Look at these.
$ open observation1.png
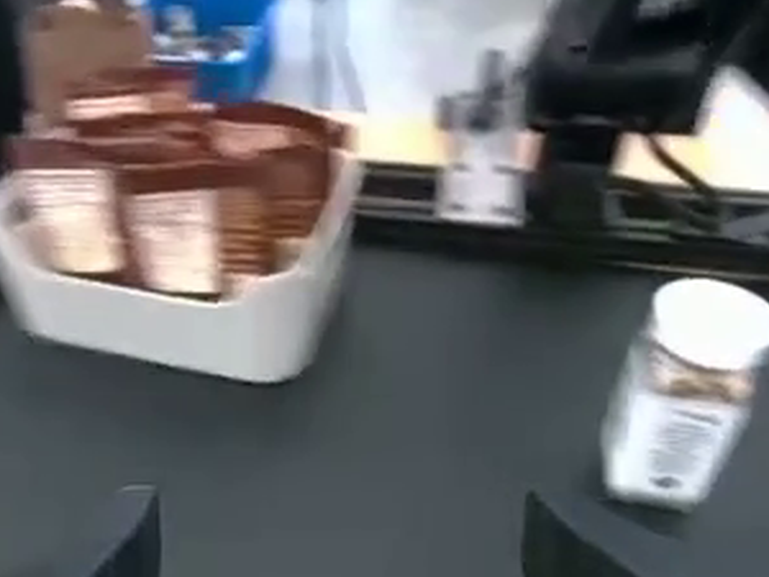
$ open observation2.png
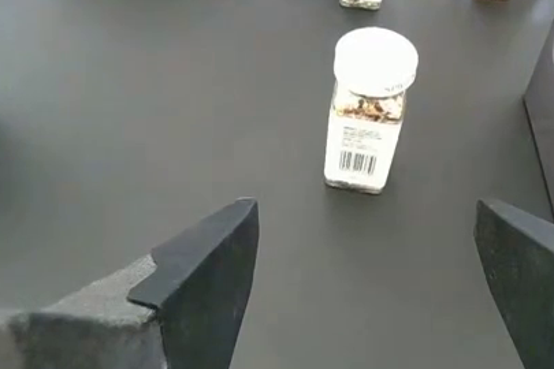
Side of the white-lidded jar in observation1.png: right.
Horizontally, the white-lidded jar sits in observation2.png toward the right.
